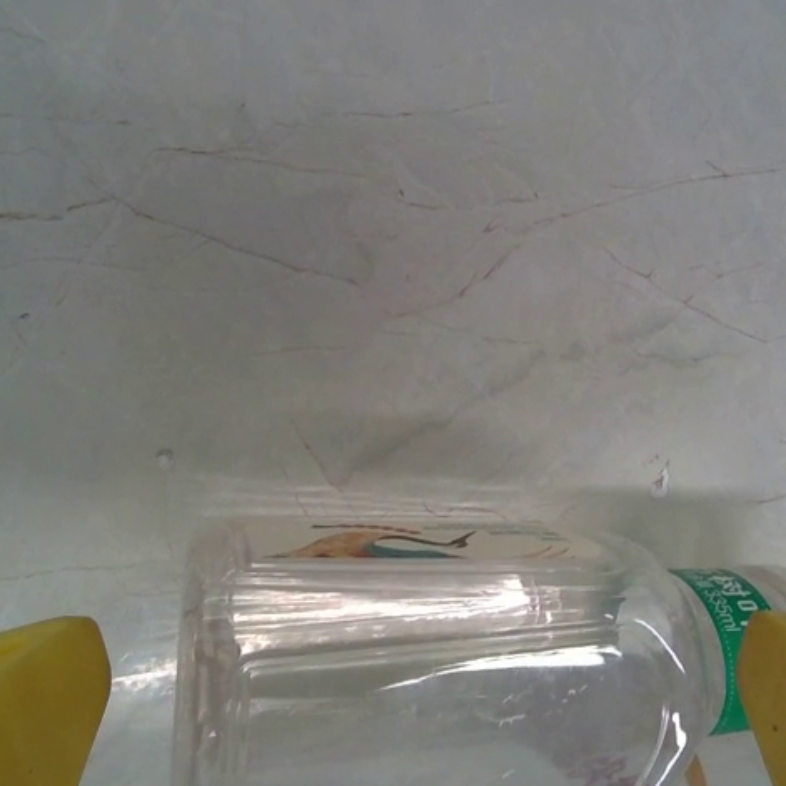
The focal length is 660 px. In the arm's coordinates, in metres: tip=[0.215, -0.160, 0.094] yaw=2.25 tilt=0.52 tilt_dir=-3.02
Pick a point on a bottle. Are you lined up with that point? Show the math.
Bottle: at (379, 675)
Going straight down, the gripper lands at: (366, 580)
Offset right in the picture ≈ 0.001 m
Offset up in the picture ≈ -0.018 m
Picture right, in the arm's axes = (cos(yaw), sin(yaw)) = (cos(2.25), sin(2.25)) = (-0.628, 0.778)
Picture up, in the arm's axes = (-sin(yaw), cos(yaw)) = (-0.778, -0.628)
Move = offset right × picture right + offset up × picture up = 0.001 × (-0.628, 0.778) + (-0.018) × (-0.778, -0.628) = (0.013, 0.012) m
Target = tip + move = (0.215, -0.160) + (0.013, 0.012) = (0.228, -0.148) m
Length of the move = √(0.013² + 0.012²) = 0.018 m
Lined up (within 0.02 m)? 0.018 < 0.02, so yes
